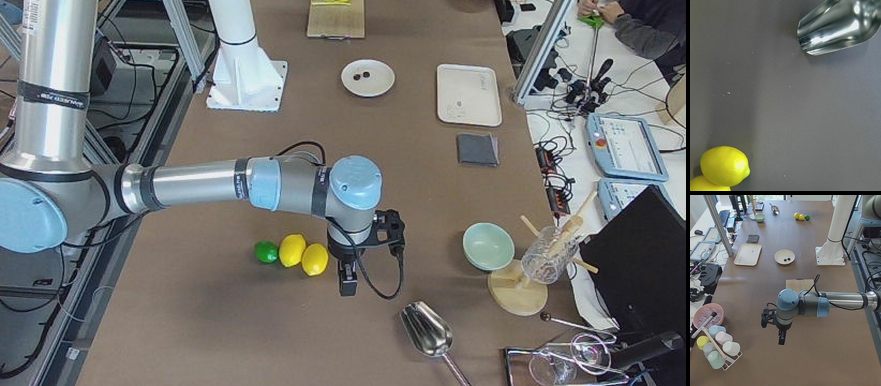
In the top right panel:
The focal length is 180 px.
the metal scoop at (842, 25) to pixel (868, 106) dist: 0.16 meters
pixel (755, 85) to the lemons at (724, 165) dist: 0.15 meters
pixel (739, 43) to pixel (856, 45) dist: 0.22 meters
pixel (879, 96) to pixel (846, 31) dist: 0.14 meters
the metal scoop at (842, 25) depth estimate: 0.33 meters
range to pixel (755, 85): 0.36 meters
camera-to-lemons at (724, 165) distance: 0.31 meters
